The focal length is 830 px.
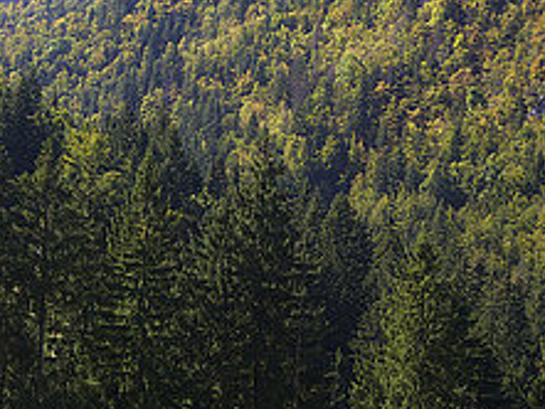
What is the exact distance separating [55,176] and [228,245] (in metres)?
9.32

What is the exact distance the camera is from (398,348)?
41179 mm

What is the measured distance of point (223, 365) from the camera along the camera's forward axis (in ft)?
132

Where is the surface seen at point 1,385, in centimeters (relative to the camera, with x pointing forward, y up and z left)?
(3934, -873, 1313)

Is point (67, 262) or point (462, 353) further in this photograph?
point (462, 353)

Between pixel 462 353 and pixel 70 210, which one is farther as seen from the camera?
pixel 462 353

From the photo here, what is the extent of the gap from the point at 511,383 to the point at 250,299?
44.1 meters

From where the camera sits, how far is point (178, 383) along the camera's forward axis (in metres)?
40.5

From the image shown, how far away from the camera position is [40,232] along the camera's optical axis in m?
37.6

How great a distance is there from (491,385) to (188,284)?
30.3 m

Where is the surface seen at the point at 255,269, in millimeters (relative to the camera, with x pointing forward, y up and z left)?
(40295, -3103, 956)

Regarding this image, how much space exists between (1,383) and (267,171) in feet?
54.8

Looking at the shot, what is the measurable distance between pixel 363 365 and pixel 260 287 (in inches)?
586

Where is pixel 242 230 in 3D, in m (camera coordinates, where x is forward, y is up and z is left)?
(40.85, -1.24, 1.56)

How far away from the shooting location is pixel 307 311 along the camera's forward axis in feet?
139

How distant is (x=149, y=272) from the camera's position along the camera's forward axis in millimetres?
40443

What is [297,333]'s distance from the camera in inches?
1643

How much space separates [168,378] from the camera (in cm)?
4031

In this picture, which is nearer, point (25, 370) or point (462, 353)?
point (25, 370)

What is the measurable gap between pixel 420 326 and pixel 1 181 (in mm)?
20276

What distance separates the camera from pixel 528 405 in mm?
42708
